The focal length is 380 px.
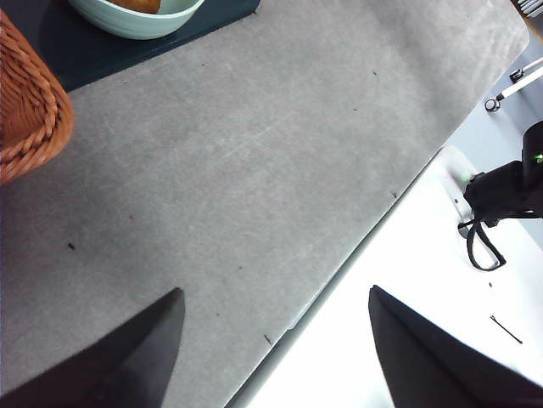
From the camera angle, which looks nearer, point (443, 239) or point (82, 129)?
point (82, 129)

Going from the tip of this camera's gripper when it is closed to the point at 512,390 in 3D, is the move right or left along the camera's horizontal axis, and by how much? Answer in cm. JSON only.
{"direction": "right", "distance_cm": 4.1}

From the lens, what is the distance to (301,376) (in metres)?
0.31

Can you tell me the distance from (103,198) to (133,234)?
0.03 metres

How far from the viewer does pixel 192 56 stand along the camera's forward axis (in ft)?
1.17

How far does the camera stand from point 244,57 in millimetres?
386

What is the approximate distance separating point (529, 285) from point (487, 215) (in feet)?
0.39

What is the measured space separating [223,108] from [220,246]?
13.0 centimetres

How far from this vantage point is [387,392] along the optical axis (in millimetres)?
344

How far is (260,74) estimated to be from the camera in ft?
1.28

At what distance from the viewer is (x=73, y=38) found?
0.990ft

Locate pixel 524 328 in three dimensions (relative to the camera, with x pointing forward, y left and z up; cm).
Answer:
(46.8, -29.9, -15.0)

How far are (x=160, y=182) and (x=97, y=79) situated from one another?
95 mm

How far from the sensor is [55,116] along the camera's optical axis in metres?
0.22

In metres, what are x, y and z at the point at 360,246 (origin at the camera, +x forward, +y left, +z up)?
(0.387, -0.082, -0.043)

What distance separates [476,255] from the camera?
0.46 meters

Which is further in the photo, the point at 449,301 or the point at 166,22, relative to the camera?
the point at 449,301

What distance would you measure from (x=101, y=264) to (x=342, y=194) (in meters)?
0.23

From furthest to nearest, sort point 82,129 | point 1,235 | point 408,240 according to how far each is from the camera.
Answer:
point 408,240 > point 82,129 > point 1,235

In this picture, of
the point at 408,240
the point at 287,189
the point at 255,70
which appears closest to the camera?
the point at 287,189

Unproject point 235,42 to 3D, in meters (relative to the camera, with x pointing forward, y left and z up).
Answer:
(0.387, 0.043, 0.162)

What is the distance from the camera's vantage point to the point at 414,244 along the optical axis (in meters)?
0.42

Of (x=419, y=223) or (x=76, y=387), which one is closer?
(x=76, y=387)

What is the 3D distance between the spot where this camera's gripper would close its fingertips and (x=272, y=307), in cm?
20.1

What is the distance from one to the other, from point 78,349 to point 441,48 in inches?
23.54

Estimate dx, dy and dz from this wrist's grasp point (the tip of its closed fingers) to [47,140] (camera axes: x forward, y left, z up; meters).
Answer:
(0.090, 0.128, 0.065)

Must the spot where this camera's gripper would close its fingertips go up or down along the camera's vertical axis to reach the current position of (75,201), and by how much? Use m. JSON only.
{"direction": "up", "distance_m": 0.032}
